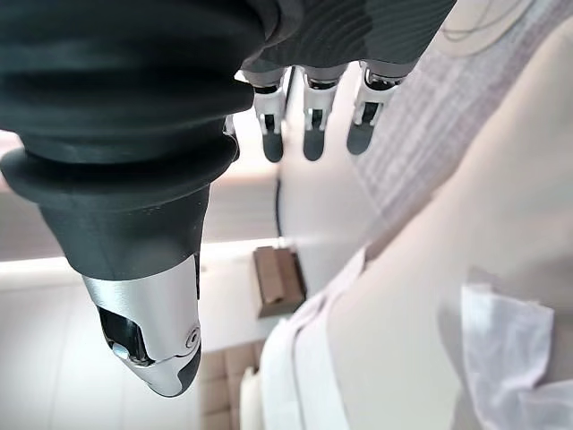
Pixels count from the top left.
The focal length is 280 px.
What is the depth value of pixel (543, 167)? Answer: 33.7 centimetres.
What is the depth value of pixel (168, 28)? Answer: 4.4 centimetres.
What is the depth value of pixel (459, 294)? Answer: 35.7 centimetres.
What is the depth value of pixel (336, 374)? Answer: 70.2 centimetres.
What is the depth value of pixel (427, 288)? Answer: 41.0 centimetres.
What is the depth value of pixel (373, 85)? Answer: 14.1 centimetres.
